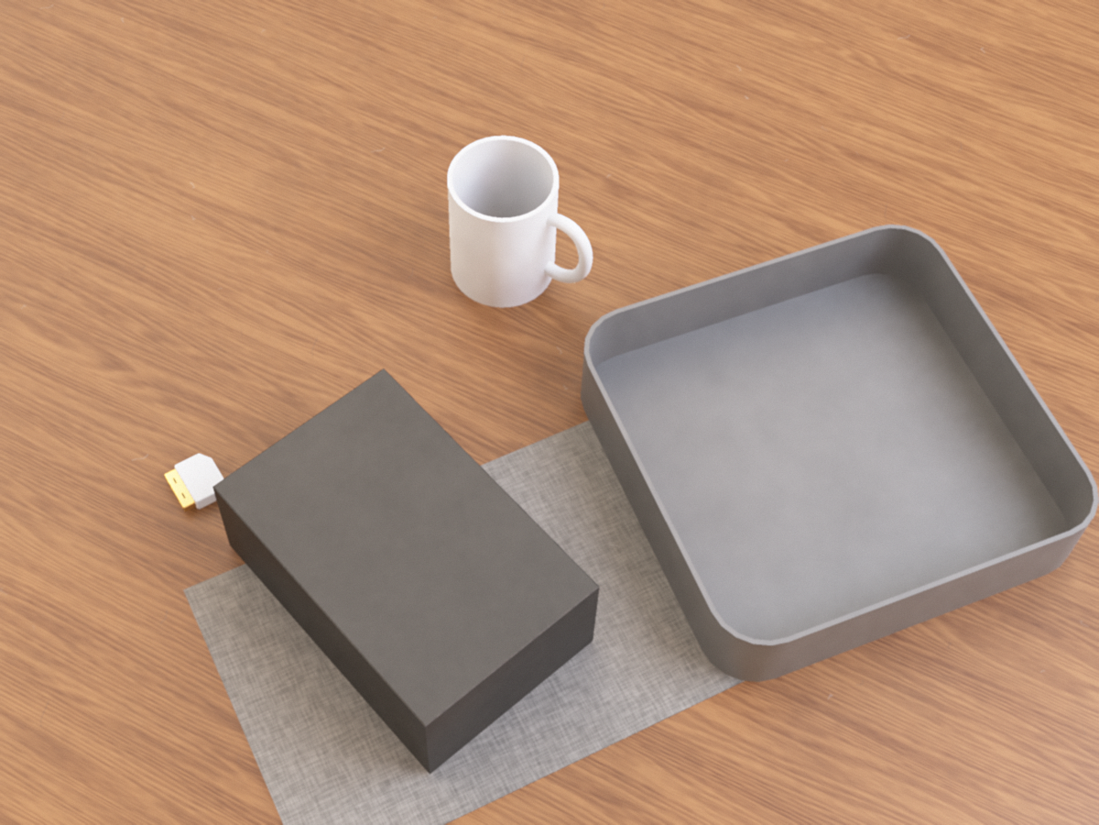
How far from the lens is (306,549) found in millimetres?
1045

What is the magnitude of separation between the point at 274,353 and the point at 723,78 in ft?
1.497

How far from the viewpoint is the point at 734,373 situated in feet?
4.015

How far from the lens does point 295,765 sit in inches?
41.59

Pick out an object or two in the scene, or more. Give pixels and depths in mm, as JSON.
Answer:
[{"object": "bin", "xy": [831, 449], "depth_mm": 1191}, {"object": "box", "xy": [408, 566], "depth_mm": 1040}]

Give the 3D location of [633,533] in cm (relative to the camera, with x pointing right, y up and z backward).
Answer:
(5.9, -8.5, -115.3)

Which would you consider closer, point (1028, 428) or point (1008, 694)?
point (1008, 694)

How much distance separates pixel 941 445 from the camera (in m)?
1.195

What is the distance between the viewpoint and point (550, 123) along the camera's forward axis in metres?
1.356

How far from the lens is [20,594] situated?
111.6 centimetres

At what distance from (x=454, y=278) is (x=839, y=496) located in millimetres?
338

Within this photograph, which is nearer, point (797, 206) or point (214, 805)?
point (214, 805)

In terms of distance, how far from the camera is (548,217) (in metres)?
1.190

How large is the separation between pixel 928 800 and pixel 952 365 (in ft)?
1.119

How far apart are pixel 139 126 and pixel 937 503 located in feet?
2.308

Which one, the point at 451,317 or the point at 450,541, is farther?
the point at 451,317

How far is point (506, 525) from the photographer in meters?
1.058

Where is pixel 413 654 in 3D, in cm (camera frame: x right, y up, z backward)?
(-8.4, -14.9, -100.8)
